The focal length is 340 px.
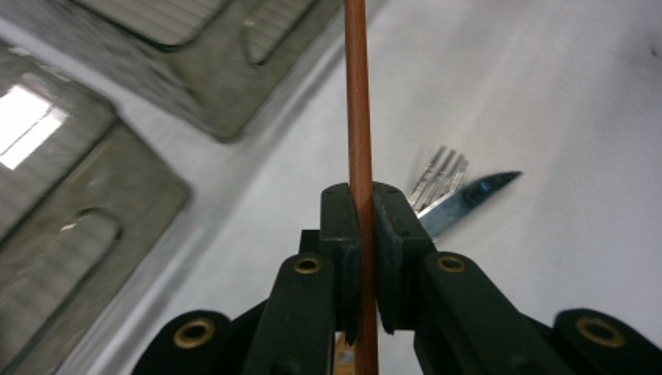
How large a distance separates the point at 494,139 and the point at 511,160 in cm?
1.5

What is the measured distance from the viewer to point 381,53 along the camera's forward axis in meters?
0.226

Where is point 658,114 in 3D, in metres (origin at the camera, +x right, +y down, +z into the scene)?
(0.201, -0.045, 0.206)

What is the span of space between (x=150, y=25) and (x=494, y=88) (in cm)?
19.4

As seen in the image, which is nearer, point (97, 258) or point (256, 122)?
point (97, 258)

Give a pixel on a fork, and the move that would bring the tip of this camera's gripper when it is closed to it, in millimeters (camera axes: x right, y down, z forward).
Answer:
[441,178], offset (53, -12, 78)

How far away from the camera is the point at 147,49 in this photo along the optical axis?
13.6 cm

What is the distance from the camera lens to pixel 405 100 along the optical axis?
212mm

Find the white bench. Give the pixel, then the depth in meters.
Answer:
(562, 117), 0.206 meters

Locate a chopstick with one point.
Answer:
(358, 100)

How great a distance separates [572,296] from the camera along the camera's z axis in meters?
0.167

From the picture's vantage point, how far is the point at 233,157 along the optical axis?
198mm

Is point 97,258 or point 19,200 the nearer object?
point 19,200

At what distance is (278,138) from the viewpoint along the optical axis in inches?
7.97

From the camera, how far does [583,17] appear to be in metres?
0.238

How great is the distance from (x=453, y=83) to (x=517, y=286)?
12.7 cm

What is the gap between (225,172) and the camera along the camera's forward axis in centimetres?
19.4

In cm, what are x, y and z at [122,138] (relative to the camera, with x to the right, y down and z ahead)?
(-7.6, -1.8, 12.4)

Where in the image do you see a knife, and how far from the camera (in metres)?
[473,196], 0.179 metres

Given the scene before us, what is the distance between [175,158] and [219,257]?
66 mm

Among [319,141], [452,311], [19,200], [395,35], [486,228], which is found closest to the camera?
[452,311]
